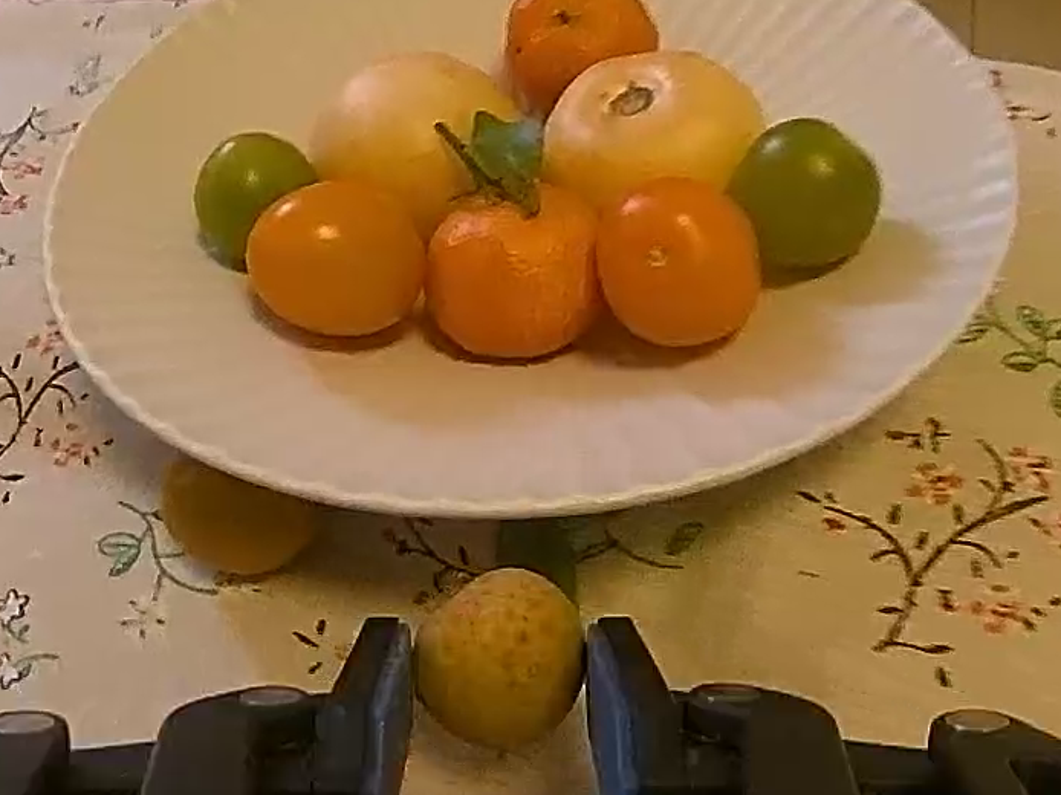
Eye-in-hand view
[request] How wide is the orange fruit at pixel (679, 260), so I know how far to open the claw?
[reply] 2.9 cm
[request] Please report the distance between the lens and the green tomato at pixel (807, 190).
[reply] It's 21.1 cm away.
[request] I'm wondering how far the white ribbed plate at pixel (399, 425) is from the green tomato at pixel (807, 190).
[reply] Roughly 9.0 cm in a straight line.
